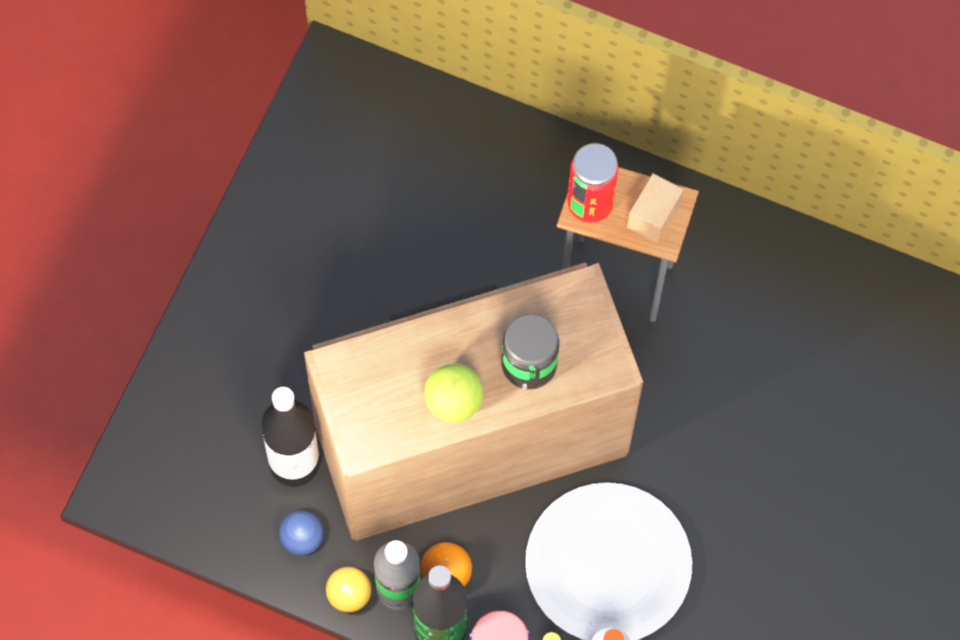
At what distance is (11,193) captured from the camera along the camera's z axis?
4908 mm

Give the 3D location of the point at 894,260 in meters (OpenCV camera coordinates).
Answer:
(0.648, -0.093, 4.164)

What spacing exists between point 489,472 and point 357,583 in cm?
25.3

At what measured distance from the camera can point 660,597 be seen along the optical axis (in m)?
3.96

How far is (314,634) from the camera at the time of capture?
4617mm

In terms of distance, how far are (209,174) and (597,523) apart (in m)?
1.28

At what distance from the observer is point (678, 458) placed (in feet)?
13.27

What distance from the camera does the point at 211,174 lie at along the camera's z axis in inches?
193.93

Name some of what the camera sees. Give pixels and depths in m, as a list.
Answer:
- plate (608,561): 3.980 m
- ball (348,589): 3.897 m

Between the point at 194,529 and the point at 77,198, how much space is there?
1103 millimetres

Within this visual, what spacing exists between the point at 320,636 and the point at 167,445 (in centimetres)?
70.5

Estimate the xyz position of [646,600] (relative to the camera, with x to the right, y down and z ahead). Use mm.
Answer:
(247, 417, 3957)

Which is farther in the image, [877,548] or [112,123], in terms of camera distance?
[112,123]

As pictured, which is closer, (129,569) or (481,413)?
(481,413)

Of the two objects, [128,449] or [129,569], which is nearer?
[128,449]

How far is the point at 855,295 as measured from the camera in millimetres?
4142

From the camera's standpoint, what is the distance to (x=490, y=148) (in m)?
4.22

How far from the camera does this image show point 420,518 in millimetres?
3994
